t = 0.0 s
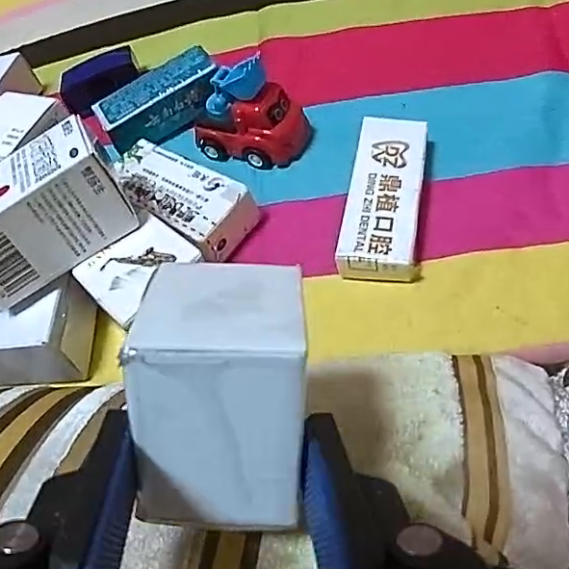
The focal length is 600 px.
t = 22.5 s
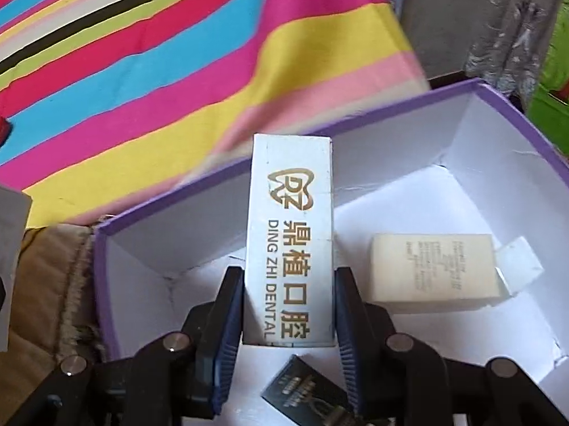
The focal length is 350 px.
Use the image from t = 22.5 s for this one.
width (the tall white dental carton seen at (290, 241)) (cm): 3
